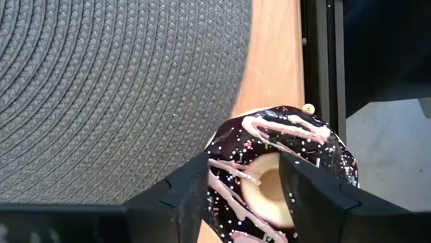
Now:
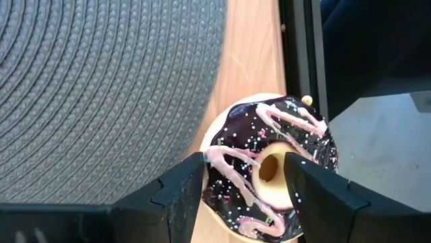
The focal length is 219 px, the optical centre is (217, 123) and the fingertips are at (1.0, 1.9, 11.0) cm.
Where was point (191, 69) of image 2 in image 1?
[215, 83]
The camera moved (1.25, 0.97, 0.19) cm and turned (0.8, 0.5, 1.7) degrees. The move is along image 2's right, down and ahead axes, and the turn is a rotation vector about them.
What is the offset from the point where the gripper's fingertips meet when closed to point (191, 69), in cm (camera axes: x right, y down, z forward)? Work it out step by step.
In image 1: (215, 83)
Lens distortion: small
Corrected for the turn = (215, 83) rotated by (-0.8, -0.5, -1.7) degrees = (212, 86)
Disparity in x = 212 - 191 = 21 px
Pixels from centre = 212 - 217 = -5 px
Depth = (focal length * move right - pixels from centre * move ahead) / disparity = (219 * 1.25 - (-5) * 0.19) / 21 = (273.75 - (-0.95)) / 21 = 274.7 / 21 = 13.1 cm
Right of the camera = (x - centre x) * depth / focal length = (191 - 217) * 13.1 / 219 = -1.6 cm
Down from the camera = (y - centre y) * depth / focal length = (69 - 123) * 13.1 / 219 = -3.2 cm
From the fingertips = (right, down, depth) - fingertips = (-1.6, -3.2, 13.1) - (1.0, 1.9, 11.0) = (-2.6, -5.1, 2.1) cm
Is that point where the fingertips would close? no
